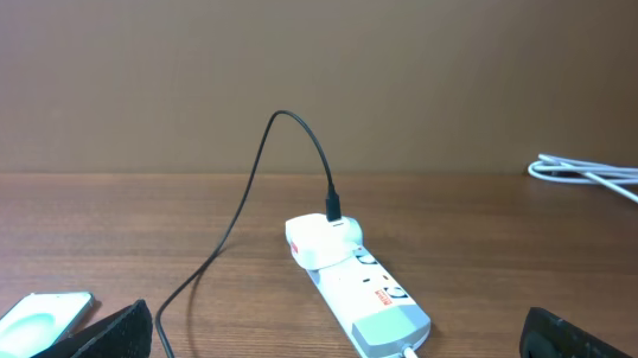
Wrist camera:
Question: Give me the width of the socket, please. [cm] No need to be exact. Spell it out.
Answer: seven centimetres

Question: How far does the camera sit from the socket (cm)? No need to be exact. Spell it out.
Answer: thirty-five centimetres

